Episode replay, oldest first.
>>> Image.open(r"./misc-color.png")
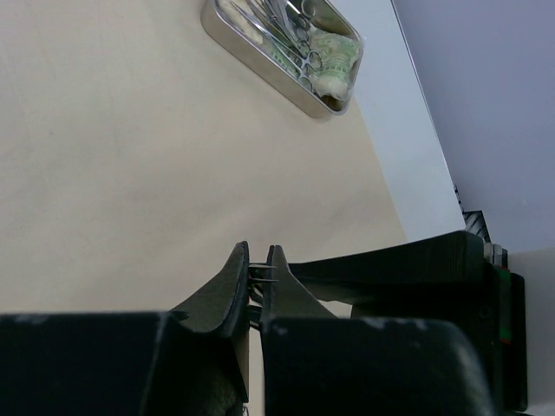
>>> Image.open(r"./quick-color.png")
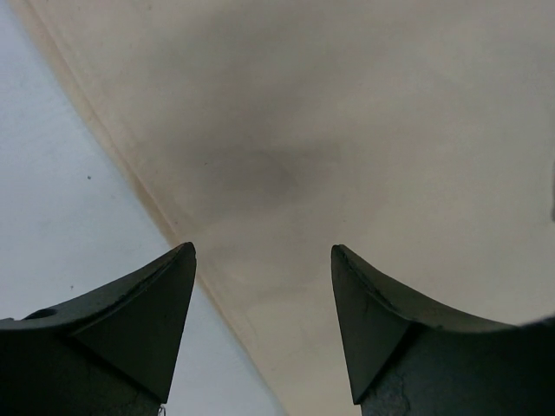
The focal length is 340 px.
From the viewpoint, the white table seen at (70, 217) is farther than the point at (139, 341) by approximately 0.10 metres.
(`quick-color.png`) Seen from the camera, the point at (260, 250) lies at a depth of 0.21 metres.
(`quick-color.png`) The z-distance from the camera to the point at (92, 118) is 0.17 metres.
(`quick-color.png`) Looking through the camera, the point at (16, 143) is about 0.17 metres away.
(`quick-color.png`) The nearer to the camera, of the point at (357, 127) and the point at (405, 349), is the point at (405, 349).
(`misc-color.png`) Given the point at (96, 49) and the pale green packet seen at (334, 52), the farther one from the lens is the pale green packet seen at (334, 52).
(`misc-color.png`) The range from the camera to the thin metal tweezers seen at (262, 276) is 0.10 metres.
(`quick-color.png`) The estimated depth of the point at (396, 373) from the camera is 0.07 metres.
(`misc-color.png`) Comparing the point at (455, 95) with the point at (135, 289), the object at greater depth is the point at (455, 95).
